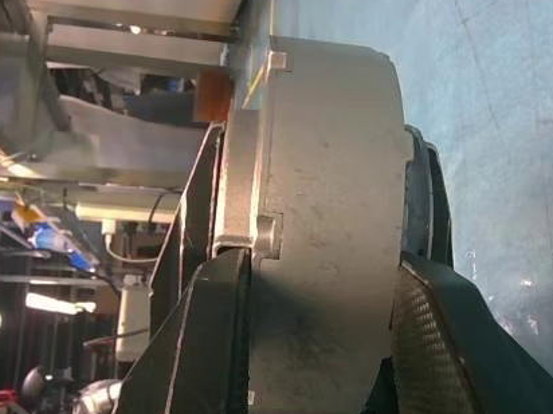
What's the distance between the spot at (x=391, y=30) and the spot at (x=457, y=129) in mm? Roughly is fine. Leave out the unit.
111
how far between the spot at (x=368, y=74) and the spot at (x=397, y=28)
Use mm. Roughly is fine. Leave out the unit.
236
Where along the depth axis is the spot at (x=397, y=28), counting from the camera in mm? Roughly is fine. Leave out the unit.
314
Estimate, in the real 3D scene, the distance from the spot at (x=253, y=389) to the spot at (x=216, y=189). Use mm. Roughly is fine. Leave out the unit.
40
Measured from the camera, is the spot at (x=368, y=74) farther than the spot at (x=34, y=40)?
Nope.
